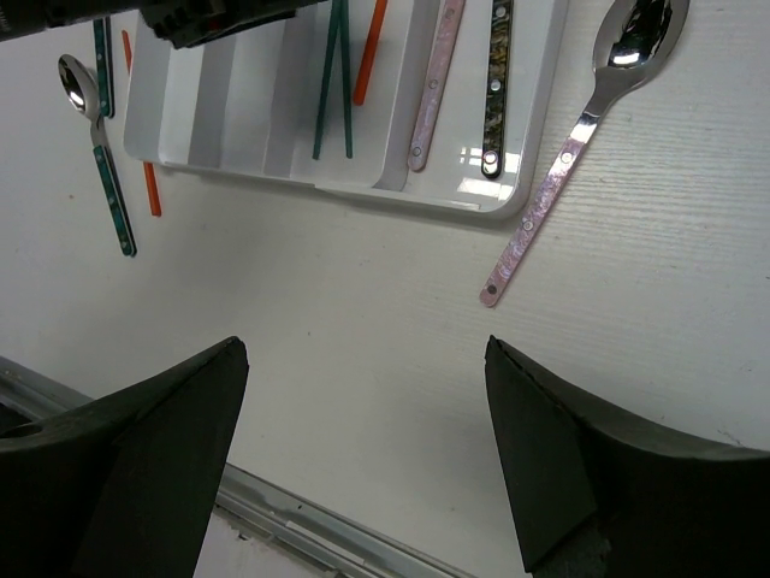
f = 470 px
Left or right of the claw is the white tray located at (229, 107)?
left
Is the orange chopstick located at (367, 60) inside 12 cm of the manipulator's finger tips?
no
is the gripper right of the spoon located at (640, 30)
no
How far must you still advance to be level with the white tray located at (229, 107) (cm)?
about 29.5 cm
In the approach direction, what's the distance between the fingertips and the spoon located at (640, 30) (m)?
about 0.192 m
